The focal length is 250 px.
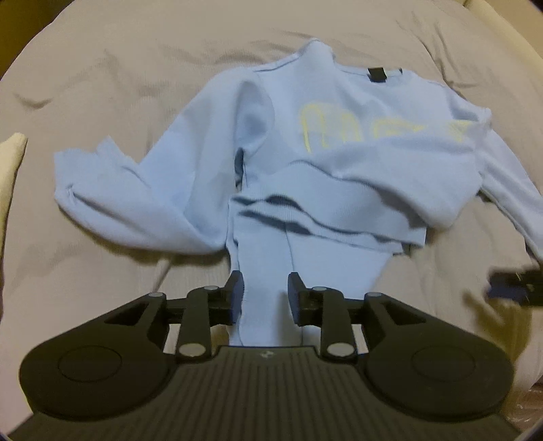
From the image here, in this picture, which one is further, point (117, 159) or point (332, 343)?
point (117, 159)

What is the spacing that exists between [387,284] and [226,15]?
540 millimetres

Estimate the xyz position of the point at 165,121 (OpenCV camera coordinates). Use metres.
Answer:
(-0.126, -0.120, 0.270)

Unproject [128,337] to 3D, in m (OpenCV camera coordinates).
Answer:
(-0.046, 0.037, 0.068)

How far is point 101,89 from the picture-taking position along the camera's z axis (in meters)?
0.276

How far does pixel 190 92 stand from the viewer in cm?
29.2

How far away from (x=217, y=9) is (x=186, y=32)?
0.128 m

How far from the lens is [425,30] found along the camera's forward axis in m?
0.465

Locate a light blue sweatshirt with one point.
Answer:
(305, 163)

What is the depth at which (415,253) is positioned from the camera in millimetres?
240

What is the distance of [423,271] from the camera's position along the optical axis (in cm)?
23.6

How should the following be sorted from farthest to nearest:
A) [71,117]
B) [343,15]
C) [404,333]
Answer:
[343,15]
[71,117]
[404,333]

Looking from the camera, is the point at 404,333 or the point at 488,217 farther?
the point at 488,217

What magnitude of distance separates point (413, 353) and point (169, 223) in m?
0.191

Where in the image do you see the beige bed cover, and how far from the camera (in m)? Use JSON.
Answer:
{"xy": [102, 85], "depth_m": 0.279}

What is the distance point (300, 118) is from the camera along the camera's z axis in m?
0.267

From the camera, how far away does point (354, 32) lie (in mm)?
418

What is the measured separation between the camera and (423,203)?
21.1 cm

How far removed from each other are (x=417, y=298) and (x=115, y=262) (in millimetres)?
299
